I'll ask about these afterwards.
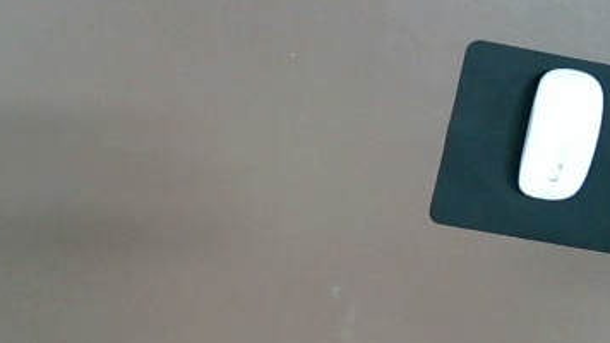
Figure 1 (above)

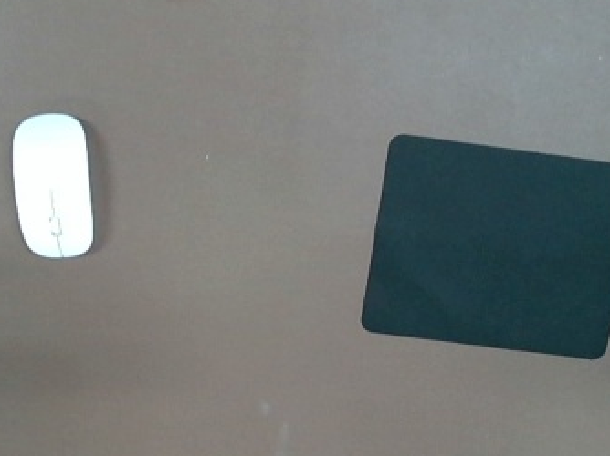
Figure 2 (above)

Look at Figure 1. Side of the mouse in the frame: right.
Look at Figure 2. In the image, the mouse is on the left.
